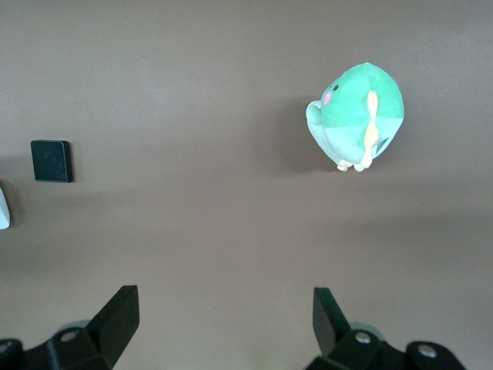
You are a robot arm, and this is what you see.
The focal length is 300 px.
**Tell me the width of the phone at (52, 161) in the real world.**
8.0 centimetres

